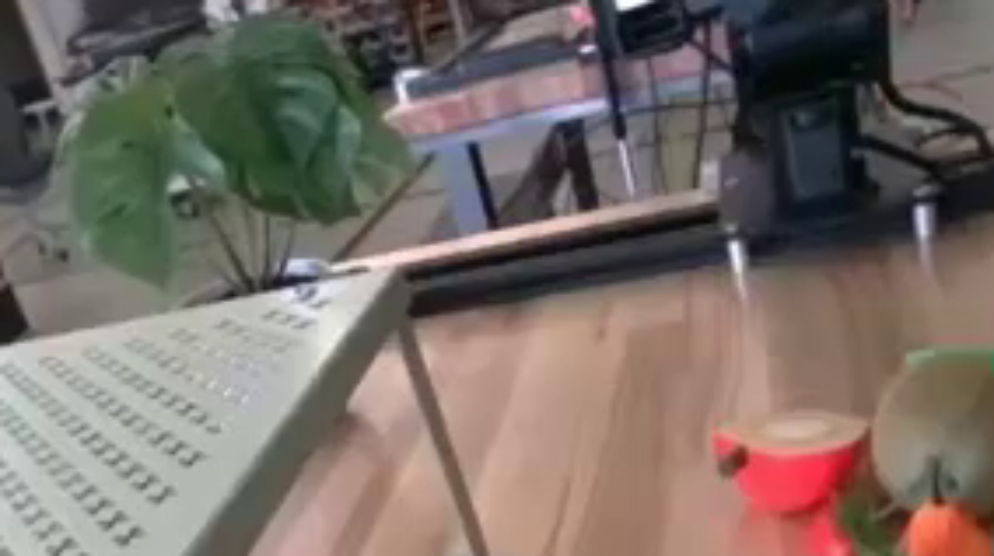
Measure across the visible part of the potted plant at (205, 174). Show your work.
True span ≈ 16.4 cm
Opposite edges: (77, 226), (376, 107)
Span in the image = √((376 - 77)² + (226 - 107)²) = 322 px
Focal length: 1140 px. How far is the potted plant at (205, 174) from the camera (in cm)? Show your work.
Depth = focal length × true span / span in the image = 1140 × 16.4 / 322 = 58.1 cm
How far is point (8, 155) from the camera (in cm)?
475.1
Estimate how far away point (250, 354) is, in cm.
32.3
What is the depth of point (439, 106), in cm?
198.1
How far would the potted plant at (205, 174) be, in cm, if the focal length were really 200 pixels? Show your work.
Depth = focal length × true span / span in the image = 200 × 16.4 / 322 = 10.2 cm
